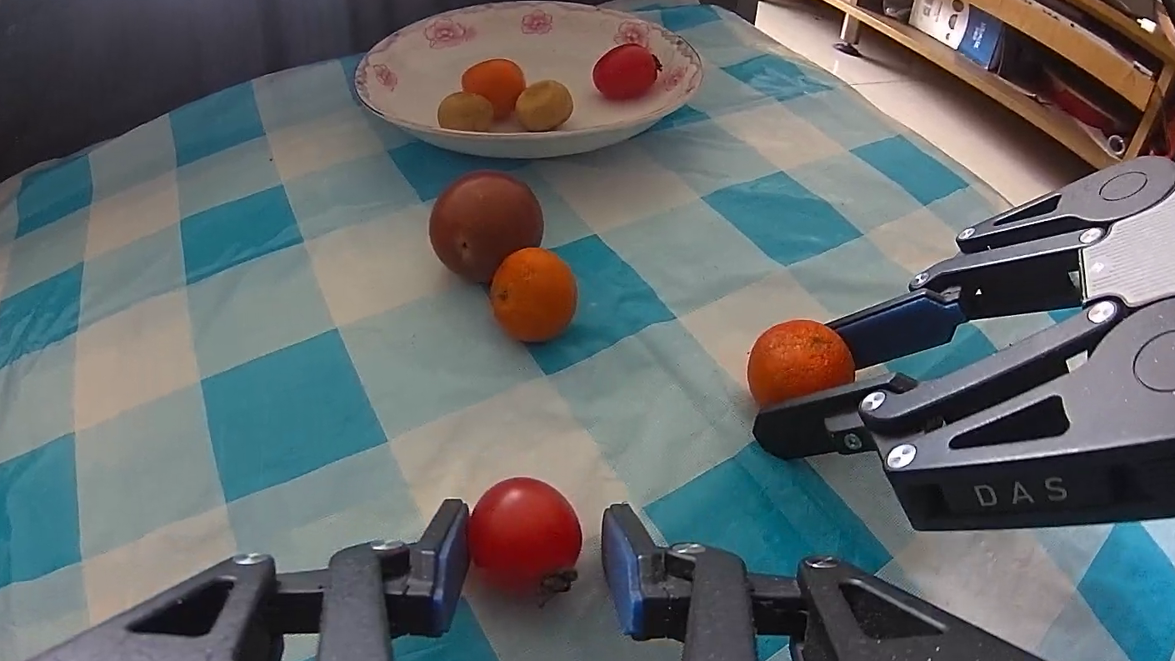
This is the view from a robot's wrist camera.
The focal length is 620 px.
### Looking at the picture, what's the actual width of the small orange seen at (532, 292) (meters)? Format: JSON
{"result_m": 0.029}

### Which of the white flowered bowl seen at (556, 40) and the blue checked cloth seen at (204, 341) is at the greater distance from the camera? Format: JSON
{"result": "white flowered bowl"}

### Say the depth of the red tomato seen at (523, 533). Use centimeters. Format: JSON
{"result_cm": 13.7}

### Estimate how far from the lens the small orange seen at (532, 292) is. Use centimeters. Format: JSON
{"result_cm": 19.9}

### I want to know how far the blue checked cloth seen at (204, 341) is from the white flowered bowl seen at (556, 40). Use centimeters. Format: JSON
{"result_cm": 27.6}

